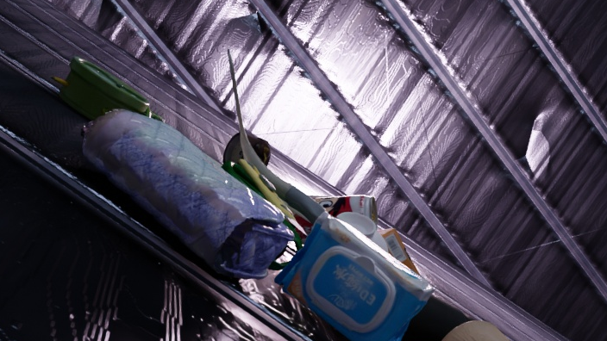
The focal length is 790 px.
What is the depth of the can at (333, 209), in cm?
104.3
